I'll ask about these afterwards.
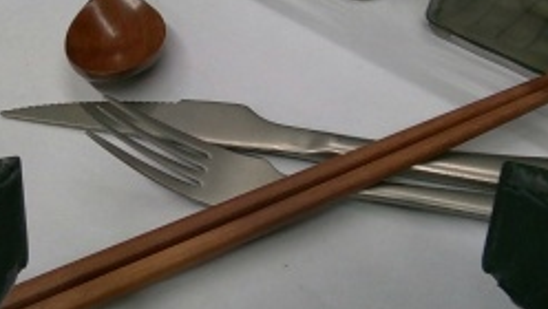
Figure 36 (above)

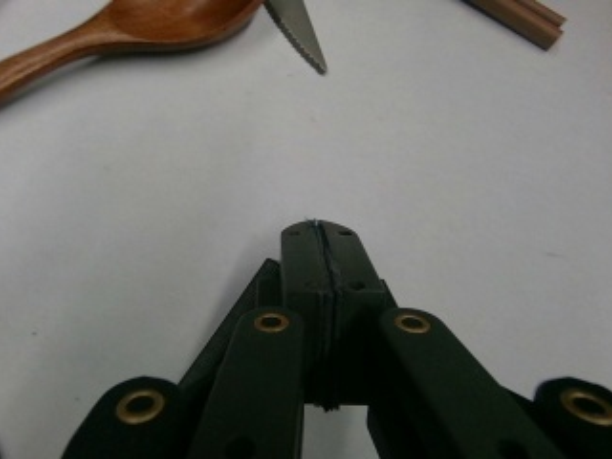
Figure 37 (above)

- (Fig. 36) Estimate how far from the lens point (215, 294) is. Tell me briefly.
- Around 13.5 cm.
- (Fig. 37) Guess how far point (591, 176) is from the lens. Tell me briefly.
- Depth: 15.1 cm.
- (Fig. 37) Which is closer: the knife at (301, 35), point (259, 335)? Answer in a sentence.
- Point (259, 335) is closest.
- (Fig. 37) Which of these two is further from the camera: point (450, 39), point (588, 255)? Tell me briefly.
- Probably point (450, 39).
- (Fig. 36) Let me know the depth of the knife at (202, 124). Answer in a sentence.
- The knife at (202, 124) sits about 17.1 cm away.
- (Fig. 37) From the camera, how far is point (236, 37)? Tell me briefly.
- Somewhere near 15.5 cm.
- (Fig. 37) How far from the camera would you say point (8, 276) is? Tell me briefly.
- Maybe 10.4 cm.
